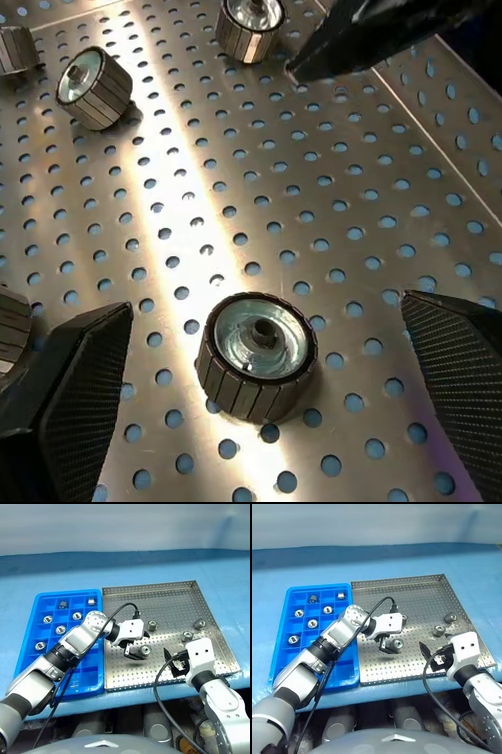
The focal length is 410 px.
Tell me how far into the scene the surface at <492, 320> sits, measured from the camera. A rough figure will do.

The surface at <492, 320> sits about 3 in away.

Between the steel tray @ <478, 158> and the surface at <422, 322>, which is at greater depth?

The steel tray @ <478, 158> is deeper.

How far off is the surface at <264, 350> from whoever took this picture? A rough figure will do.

Depth: 5 in.

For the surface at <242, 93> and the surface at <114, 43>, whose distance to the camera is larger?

Probably the surface at <114, 43>.

